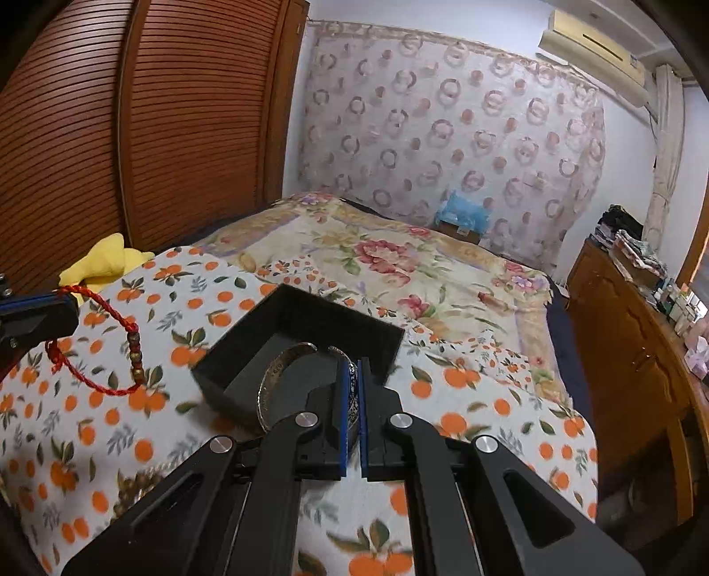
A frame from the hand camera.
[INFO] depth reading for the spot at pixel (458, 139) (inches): 62
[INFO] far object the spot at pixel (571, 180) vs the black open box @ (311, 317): spot at pixel (571, 180)
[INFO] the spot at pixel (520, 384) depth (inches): 24
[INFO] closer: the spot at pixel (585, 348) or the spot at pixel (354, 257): spot at pixel (354, 257)
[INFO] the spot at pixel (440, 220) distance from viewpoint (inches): 71
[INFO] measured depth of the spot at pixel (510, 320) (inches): 34
